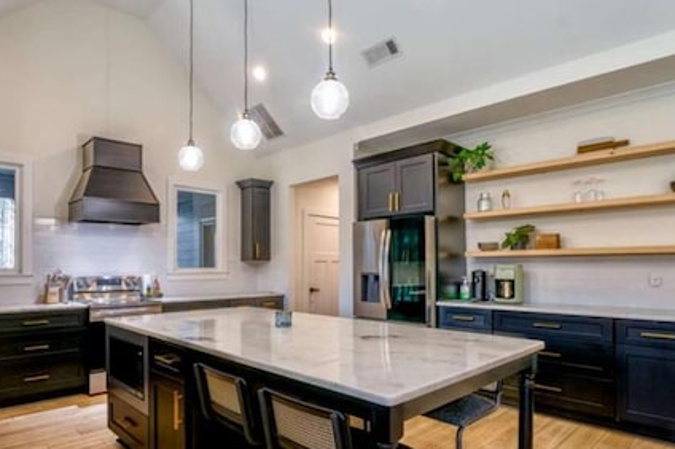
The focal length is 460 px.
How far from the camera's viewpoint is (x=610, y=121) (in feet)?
14.2

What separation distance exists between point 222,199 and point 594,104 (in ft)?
14.4

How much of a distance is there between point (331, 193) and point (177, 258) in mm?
2556

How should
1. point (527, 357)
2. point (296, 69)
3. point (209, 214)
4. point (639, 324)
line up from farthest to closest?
point (209, 214), point (296, 69), point (639, 324), point (527, 357)

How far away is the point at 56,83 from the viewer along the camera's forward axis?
15.8ft

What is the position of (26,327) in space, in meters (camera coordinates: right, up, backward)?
(-2.86, -0.94, -3.86)

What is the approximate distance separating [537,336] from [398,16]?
300 cm

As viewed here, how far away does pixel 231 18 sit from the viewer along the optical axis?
497 centimetres

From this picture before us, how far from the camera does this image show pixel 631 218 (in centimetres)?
418

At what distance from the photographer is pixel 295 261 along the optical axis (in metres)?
6.33

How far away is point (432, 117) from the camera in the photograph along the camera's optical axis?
4.82m

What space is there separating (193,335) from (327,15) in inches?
133

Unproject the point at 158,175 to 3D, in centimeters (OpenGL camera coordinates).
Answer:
(-225, 59, -557)

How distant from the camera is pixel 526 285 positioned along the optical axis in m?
4.72

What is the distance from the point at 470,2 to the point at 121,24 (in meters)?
3.96

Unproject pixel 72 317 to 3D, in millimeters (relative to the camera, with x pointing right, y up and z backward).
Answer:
(-2583, -908, -4145)

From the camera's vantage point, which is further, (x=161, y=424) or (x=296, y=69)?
(x=296, y=69)

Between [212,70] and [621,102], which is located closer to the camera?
[621,102]

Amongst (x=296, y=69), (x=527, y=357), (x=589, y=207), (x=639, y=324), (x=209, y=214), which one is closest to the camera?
(x=527, y=357)

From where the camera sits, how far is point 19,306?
4.01 m

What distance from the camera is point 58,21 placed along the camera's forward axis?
15.9 ft

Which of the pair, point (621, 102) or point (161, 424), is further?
point (621, 102)

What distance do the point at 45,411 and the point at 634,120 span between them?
18.5 feet
